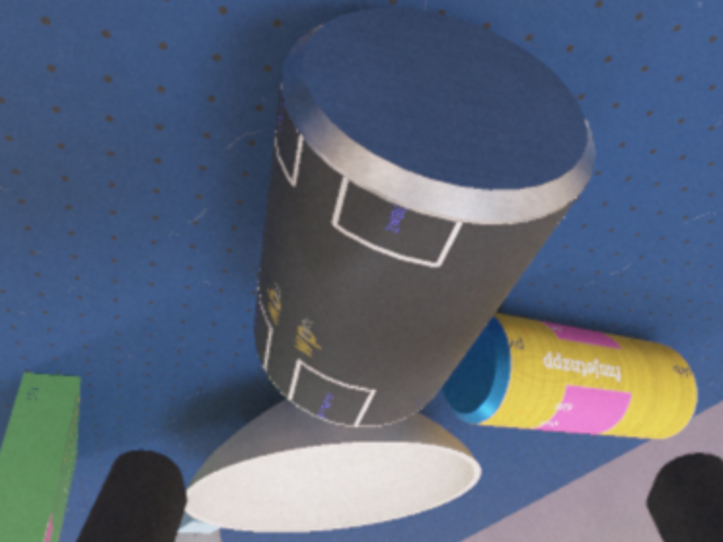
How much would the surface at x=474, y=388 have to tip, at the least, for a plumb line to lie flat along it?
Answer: 0°
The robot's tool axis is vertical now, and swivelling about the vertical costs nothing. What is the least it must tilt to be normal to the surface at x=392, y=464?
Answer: 43°
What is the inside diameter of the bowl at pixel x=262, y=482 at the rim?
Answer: 17 cm
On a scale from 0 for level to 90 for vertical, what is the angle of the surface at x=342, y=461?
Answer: 39°
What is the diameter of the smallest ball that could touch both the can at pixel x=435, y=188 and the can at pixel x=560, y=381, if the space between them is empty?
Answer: 4 cm
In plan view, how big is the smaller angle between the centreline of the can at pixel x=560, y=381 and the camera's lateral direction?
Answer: 25°
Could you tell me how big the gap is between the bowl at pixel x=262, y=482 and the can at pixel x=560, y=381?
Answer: 2 cm
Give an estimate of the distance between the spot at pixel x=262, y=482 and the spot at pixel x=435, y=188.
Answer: 33 cm
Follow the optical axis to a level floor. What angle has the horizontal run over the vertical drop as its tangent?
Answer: 54°
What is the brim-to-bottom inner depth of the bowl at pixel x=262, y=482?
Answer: 4 cm
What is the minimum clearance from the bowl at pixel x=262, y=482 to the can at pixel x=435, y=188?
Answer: 8 cm
